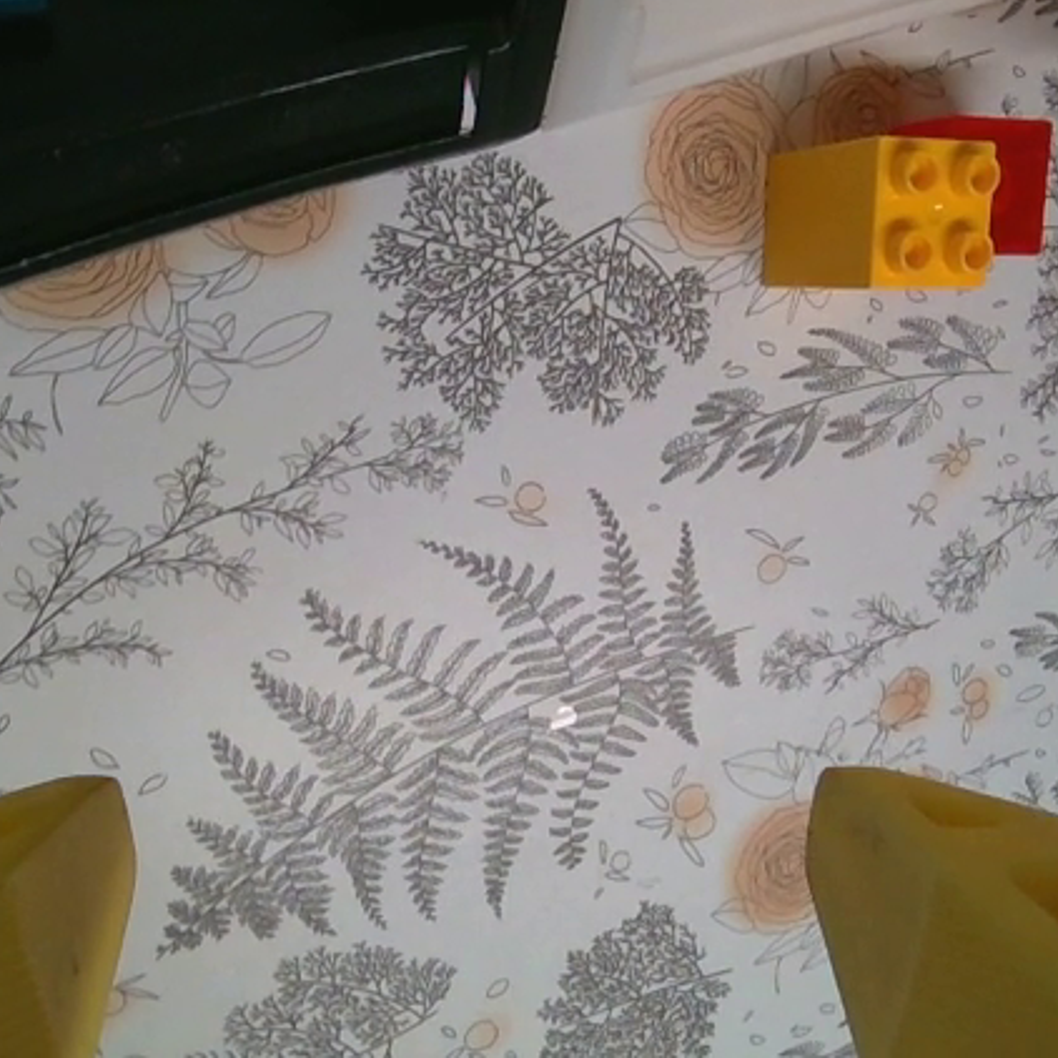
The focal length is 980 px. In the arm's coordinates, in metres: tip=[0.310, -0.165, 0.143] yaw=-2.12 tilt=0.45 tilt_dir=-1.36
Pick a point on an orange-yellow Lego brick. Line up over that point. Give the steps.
Orange-yellow Lego brick: pixel (871, 211)
Going straight down, the gripper lands at: (272, 539)
Gap right in the picture ≈ 0.123 m
Gap up in the picture ≈ 0.068 m
Picture right, in the arm's axes = (cos(yaw), sin(yaw)) = (cos(-2.12), sin(-2.12)) = (-0.522, -0.853)
Picture up, in the arm's axes = (-sin(yaw), cos(yaw)) = (0.853, -0.522)
Move = gap right × picture right + gap up × picture up = 0.123 × (-0.522, -0.853) + 0.068 × (0.853, -0.522) = (-0.006, -0.140) m
New position = tip + move = (0.310, -0.165) + (-0.006, -0.140) = (0.304, -0.305) m
Length of the move = √((-0.006)² + (-0.140)²) = 0.140 m
Lined up before the move (within 0.02 m)? 0.140 ≥ 0.02, so no
